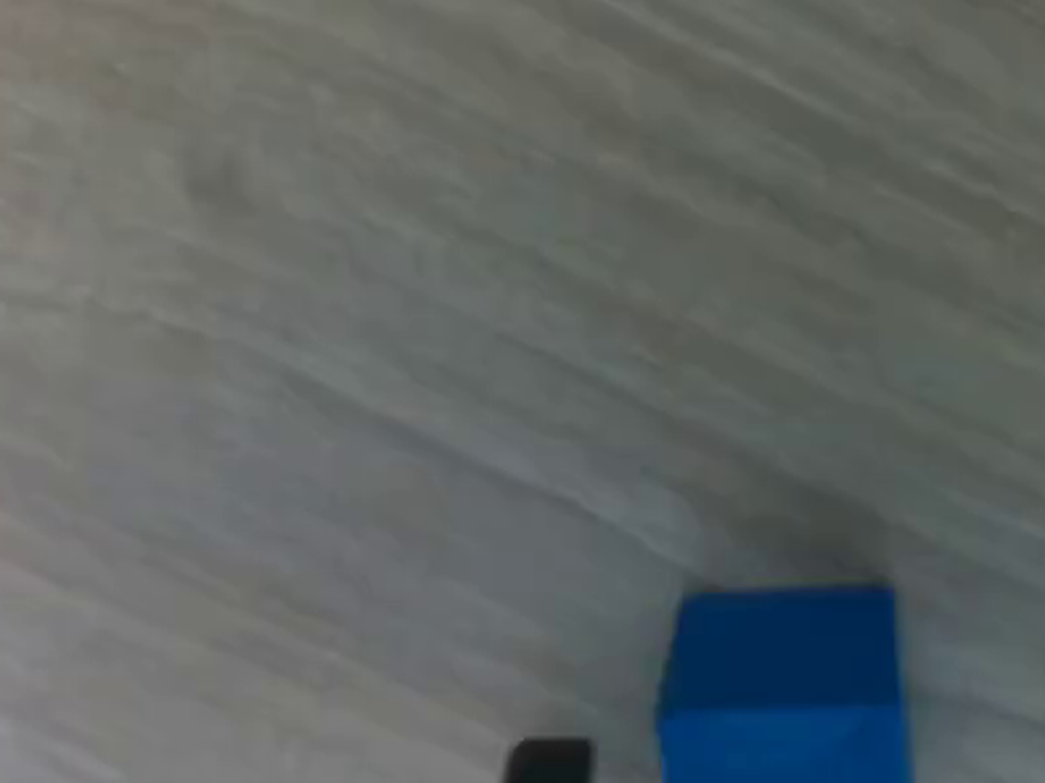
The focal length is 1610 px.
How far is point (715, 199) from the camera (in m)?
0.177
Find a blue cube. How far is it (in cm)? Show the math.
Position in the image: (781, 694)
Edges: (659, 725), (902, 715)
Span in the image = √((902 - 659)² + (725 - 715)²) = 243 px
True span ≈ 2.5 cm
Distance = focal length · true span / span in the image = 1610 · 2.5 / 243 = 16.6 cm
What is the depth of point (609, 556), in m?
0.189
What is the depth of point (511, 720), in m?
0.196
